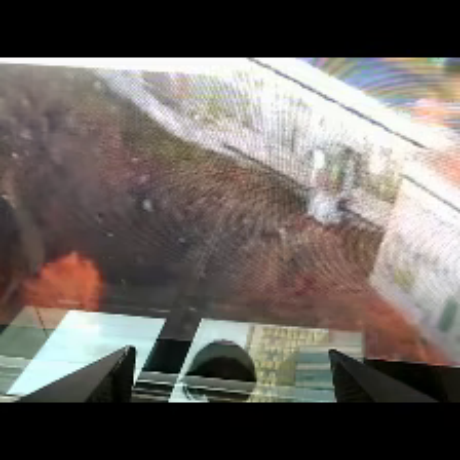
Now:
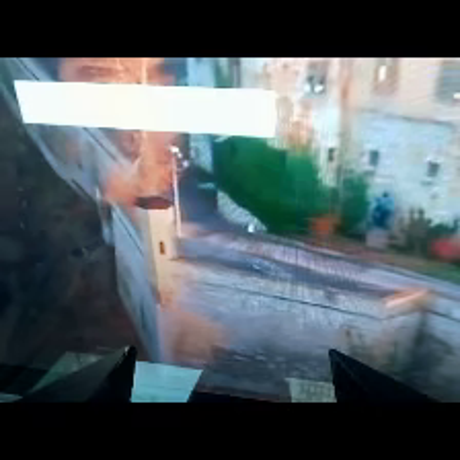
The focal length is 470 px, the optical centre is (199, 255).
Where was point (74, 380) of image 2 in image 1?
on the gripper
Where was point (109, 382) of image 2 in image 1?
on the gripper
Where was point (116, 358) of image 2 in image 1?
on the gripper
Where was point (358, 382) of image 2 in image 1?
on the gripper
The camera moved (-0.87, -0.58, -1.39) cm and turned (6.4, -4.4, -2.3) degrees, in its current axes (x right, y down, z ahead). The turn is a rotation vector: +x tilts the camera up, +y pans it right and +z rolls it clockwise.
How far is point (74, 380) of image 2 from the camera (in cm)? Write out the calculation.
In image 1: it moves with the camera, so can't triangulate
Estimated depth ≈ 15.1 cm
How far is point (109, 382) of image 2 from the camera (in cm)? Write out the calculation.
In image 1: it moves with the camera, so can't triangulate
Estimated depth ≈ 16.4 cm
